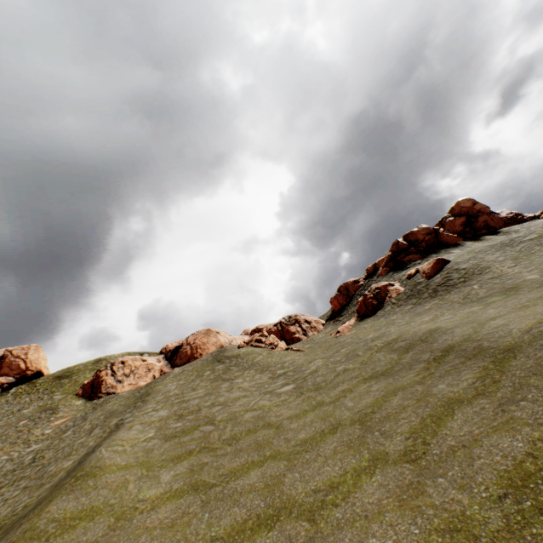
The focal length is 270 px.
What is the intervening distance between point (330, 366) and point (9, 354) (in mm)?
77849

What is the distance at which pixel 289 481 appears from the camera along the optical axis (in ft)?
28.3

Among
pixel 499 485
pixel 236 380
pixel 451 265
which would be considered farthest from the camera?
pixel 451 265

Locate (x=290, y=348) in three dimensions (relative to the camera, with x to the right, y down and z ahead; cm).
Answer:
(230, 932, 3260)

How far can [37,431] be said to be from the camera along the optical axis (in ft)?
105

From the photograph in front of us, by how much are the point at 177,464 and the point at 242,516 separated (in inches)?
242

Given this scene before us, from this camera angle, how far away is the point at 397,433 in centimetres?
872

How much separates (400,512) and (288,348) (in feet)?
90.0

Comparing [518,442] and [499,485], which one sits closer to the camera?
[499,485]

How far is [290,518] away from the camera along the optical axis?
711 centimetres

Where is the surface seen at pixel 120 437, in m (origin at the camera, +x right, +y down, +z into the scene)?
(-9.23, 10.22, 16.63)

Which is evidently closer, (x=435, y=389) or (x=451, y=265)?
(x=435, y=389)

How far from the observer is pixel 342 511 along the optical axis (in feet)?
22.0

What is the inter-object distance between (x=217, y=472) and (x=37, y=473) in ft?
61.1

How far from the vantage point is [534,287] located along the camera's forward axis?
51.0 feet

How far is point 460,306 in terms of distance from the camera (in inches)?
736

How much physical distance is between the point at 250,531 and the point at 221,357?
27763mm

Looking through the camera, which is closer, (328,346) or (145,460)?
(145,460)

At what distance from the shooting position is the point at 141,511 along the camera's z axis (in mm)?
9422

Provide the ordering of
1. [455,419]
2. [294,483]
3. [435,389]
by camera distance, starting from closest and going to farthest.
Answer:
[455,419] → [294,483] → [435,389]

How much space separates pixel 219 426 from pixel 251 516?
27.1 feet

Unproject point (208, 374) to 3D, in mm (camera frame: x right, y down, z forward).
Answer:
(-6750, 11165, 29391)

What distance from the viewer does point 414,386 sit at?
36.3 ft
